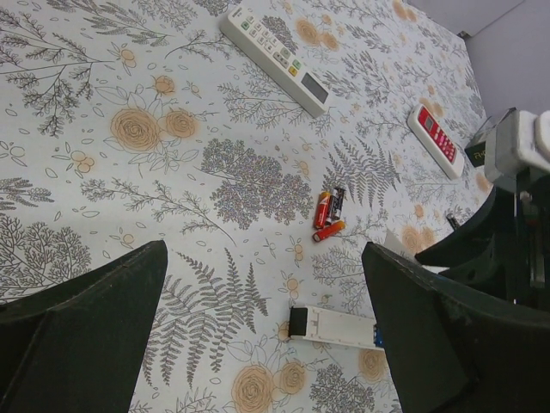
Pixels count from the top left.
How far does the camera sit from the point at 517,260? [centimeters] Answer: ~19.8 centimeters
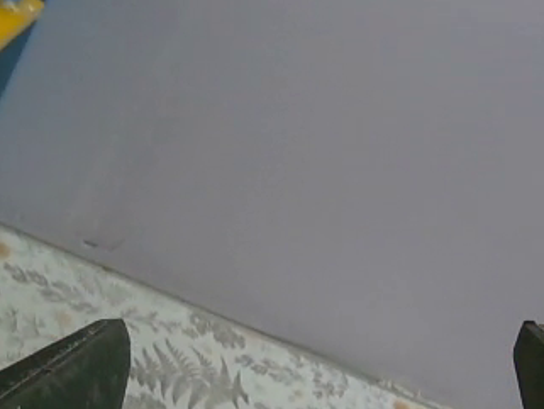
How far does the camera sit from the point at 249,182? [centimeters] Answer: ~77.4 centimeters
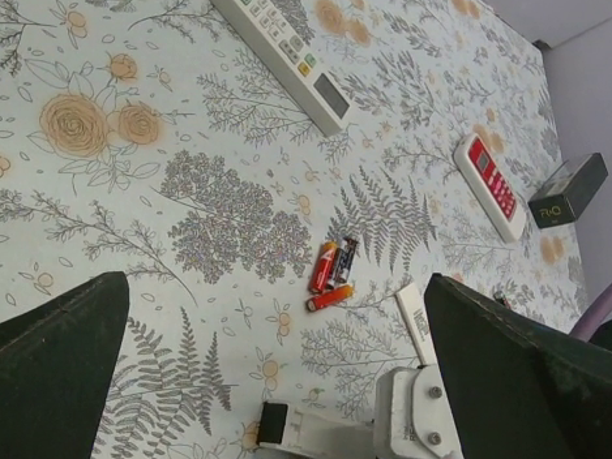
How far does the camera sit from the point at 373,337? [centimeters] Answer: ~42.3 centimeters
